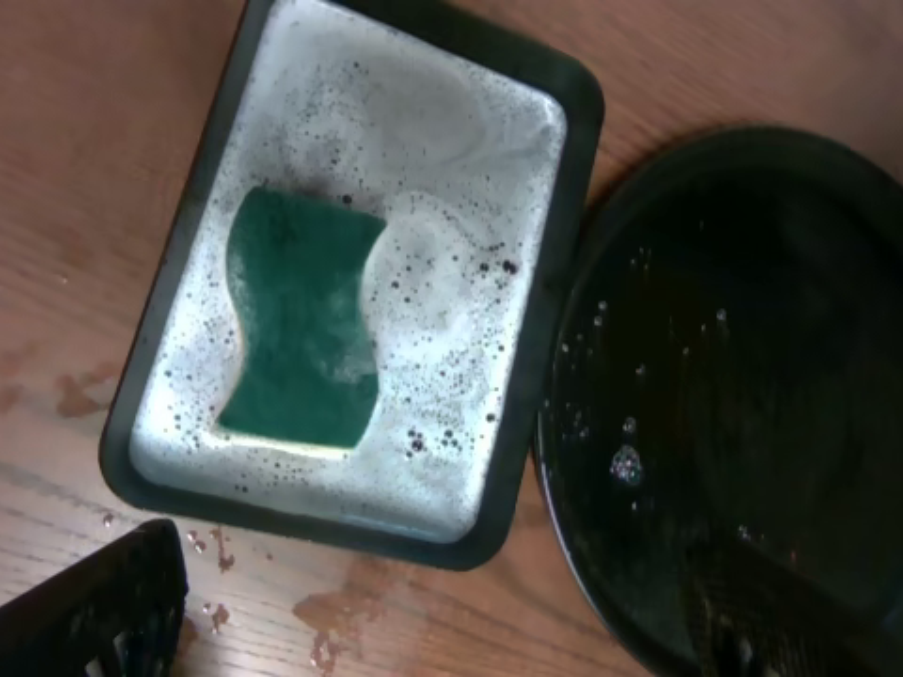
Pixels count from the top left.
end effector to the basin located at (x=552, y=283) axial ... 250 millimeters.
end effector to the foam located at (x=429, y=172) axial ... 262 millimeters.
vertical aim offset for the foam located at (x=429, y=172), gripper frame ... Up by 9 millimeters.
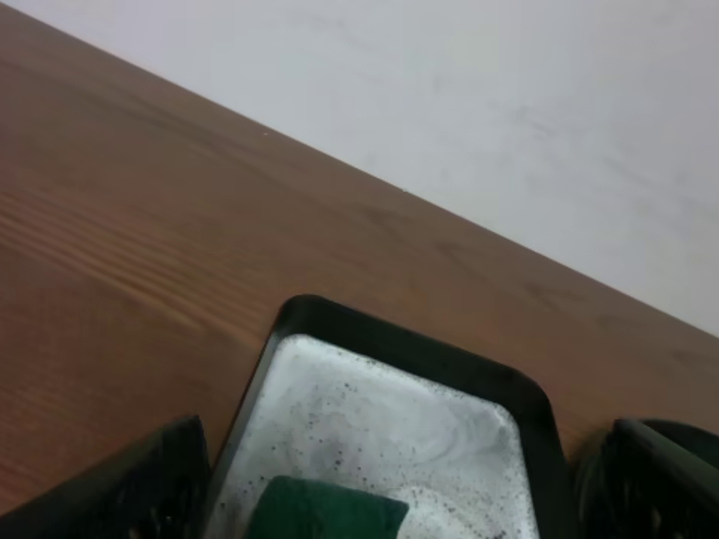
end effector to the soapy pan located at (x=403, y=440) axial ... 142 millimeters.
